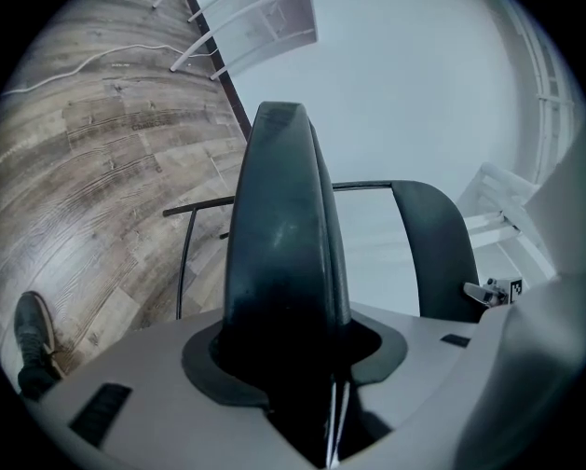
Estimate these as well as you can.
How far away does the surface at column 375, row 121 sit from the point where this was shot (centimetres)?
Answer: roughly 74.5 centimetres
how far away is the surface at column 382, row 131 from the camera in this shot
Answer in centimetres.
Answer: roughly 77.5 centimetres
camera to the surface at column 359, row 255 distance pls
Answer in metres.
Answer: roughly 0.890 metres
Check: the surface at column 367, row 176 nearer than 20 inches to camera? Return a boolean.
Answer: false
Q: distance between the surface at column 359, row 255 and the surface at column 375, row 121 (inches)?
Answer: roughly 38.2 inches
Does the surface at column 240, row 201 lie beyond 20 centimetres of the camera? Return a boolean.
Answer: false
